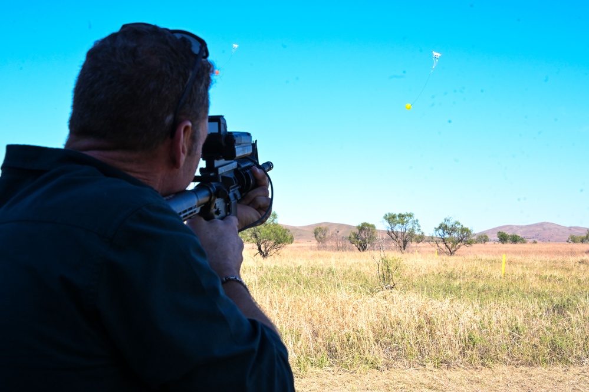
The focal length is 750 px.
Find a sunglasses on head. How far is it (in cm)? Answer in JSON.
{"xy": [200, 56], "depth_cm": 98.3}
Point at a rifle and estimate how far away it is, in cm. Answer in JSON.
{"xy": [221, 175], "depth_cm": 126.1}
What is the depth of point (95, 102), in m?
0.921
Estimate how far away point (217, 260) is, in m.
1.024
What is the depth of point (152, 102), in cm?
92.4
